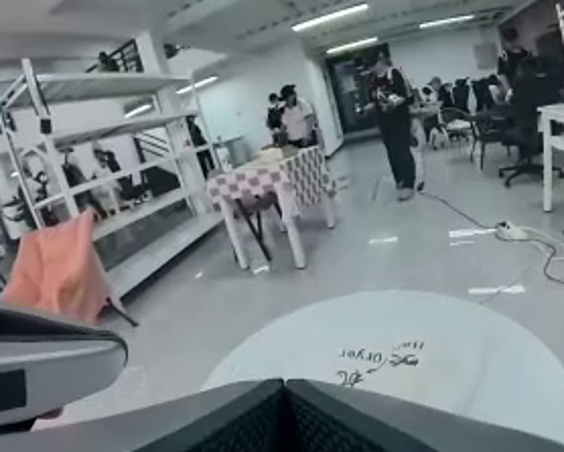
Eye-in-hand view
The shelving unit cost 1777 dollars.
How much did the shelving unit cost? The shelving unit cost 1777 dollars.
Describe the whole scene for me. This is a large indoor workspace with a pale, shiny floor and long ceiling lights. Metal shelving stands on the left, a table with a checked cloth is near the middle, and several people are standing or sitting further back. A round white surface with handwriting on it is in the foreground.
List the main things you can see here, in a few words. Shelves, tables, chairs, people, cloths, cables, ceiling lights
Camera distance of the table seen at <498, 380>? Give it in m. That's 0.30 m.
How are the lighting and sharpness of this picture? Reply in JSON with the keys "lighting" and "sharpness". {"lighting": "bright indoor ceiling lights", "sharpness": "somewhat blurry"}
